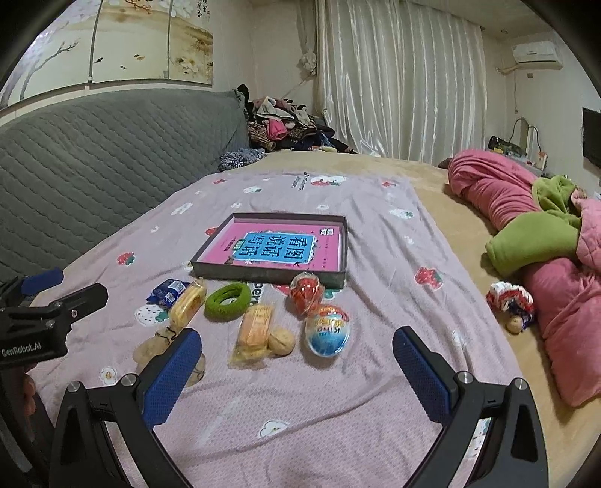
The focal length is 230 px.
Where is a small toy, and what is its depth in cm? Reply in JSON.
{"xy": [307, 290], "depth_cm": 32.9}
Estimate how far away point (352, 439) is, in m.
0.186
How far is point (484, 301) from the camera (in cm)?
32.9
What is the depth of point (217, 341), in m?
0.302
